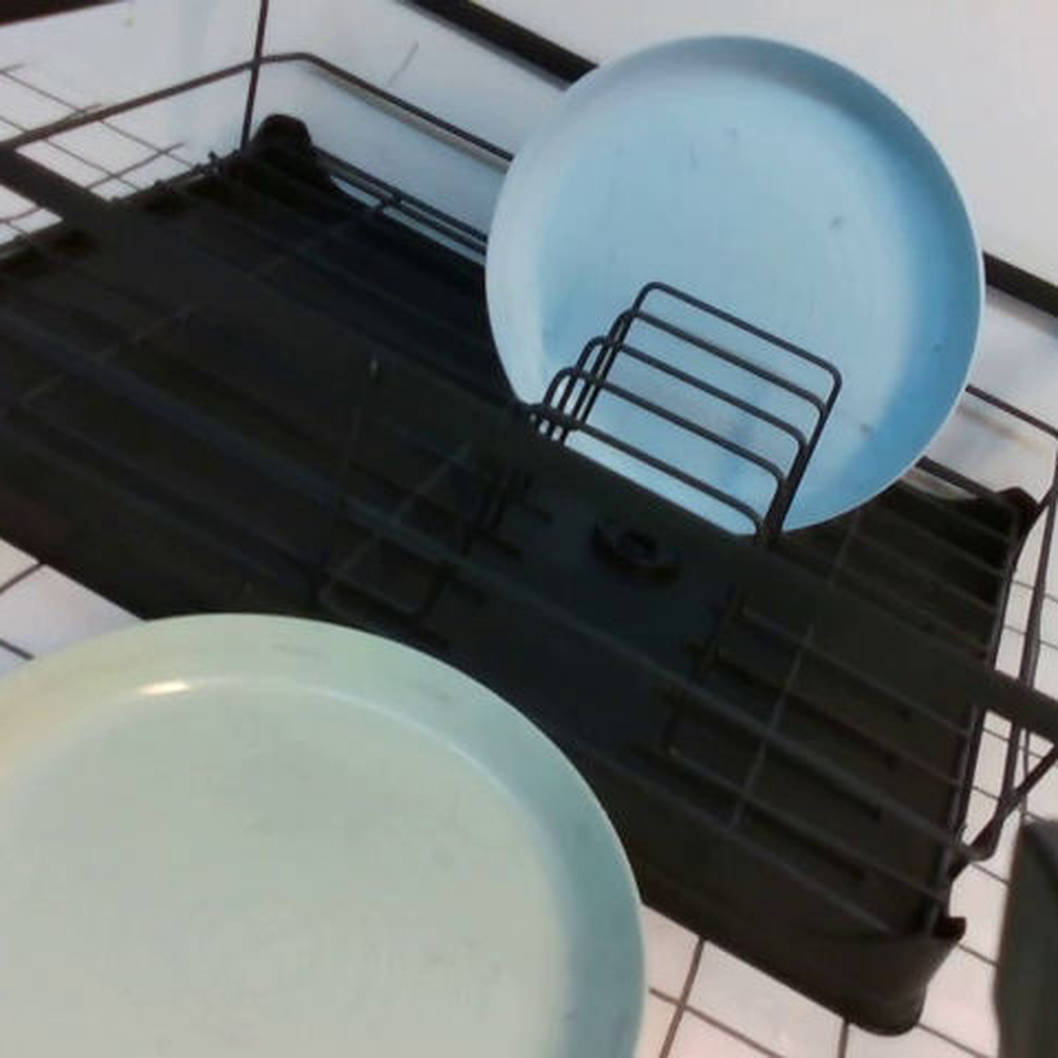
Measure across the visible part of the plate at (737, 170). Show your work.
Actual span ~ 19.0 cm
Edges: (514, 162), (962, 385)
Apparent span = sqrt((962 - 514)**2 + (385 - 162)**2) = 500 px
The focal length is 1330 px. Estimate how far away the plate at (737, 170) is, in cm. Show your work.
Depth = focal length * actual span / apparent span = 1330 * 19.0 / 500 = 50.5 cm
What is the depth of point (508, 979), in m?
0.34
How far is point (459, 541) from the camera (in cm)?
48.4
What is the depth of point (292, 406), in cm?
50.8
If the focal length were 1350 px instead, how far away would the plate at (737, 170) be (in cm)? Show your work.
Depth = focal length * actual span / apparent span = 1350 * 19.0 / 500 = 51.3 cm
